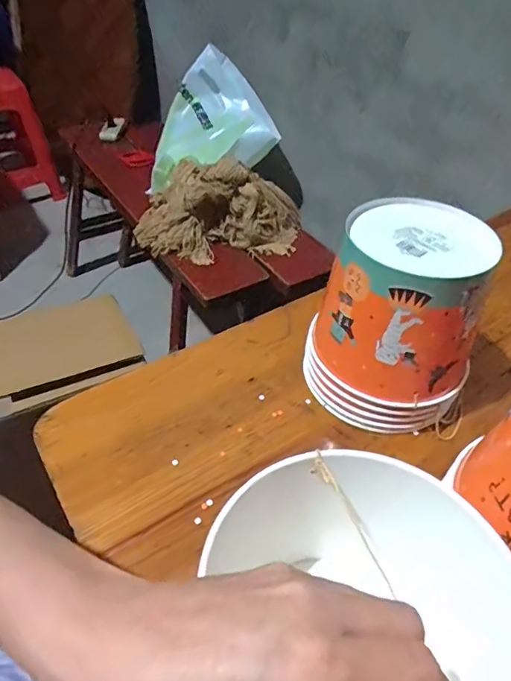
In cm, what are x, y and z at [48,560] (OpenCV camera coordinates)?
(-9.4, 10.0, 21.3)

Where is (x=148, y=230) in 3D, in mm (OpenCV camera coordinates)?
(-234, -241, 1029)

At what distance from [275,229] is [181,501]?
30.18 inches

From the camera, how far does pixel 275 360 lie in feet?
1.753

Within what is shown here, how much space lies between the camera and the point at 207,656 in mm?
159

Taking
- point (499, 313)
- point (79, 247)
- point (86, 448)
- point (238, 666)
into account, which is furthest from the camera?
point (79, 247)

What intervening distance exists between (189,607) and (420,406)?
1.057ft

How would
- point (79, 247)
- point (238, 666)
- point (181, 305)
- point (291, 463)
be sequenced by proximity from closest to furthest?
point (238, 666) < point (291, 463) < point (181, 305) < point (79, 247)

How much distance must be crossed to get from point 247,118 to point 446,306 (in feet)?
3.141

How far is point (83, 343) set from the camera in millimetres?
921

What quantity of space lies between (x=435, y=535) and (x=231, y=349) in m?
0.314

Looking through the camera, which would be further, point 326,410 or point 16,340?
point 16,340

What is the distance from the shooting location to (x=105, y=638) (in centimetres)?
17.3

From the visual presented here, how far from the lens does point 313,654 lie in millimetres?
156

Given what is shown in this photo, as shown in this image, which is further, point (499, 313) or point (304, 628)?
point (499, 313)

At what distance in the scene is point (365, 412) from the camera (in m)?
0.465

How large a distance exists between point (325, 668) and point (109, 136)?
156.2 cm

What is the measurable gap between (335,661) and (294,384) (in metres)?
0.357

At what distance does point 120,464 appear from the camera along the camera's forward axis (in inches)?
17.19

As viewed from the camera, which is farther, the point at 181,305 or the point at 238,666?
the point at 181,305

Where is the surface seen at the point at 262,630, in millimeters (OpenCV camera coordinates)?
(2, 100, 162)

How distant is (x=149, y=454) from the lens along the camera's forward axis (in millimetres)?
445

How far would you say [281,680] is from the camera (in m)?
0.153
